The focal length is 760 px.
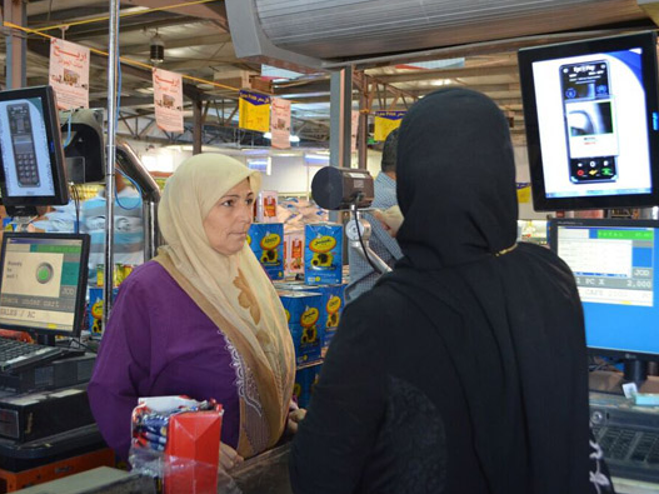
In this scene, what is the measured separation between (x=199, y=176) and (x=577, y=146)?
3.58 feet

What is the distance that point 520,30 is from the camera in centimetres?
239

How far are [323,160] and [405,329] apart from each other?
738 inches

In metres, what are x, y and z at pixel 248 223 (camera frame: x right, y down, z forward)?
(-0.25, -0.07, 2.31)

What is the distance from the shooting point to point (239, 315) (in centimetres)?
223

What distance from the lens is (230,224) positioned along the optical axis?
224cm

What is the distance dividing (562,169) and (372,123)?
13.7 m

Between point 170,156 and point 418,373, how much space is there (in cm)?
2080

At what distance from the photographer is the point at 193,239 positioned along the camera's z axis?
7.28ft

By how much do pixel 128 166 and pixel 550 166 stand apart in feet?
5.09

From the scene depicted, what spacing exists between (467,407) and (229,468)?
38.5 inches

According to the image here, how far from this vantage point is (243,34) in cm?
270

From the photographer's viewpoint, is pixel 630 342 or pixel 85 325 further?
pixel 85 325

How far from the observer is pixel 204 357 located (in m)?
2.10

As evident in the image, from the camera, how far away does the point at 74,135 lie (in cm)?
288

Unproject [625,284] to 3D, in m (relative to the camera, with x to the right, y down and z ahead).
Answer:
(0.83, 0.11, 2.12)

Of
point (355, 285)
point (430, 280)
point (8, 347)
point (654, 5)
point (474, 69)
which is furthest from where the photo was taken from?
point (474, 69)

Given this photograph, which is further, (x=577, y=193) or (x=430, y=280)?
(x=577, y=193)

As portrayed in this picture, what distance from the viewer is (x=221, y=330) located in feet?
7.00

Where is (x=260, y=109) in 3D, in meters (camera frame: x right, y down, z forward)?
(-0.85, -1.69, 9.30)

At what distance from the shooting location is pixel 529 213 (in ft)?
18.6

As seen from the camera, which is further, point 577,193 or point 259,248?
point 259,248

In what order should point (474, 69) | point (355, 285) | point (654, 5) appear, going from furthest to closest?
point (474, 69) > point (355, 285) > point (654, 5)
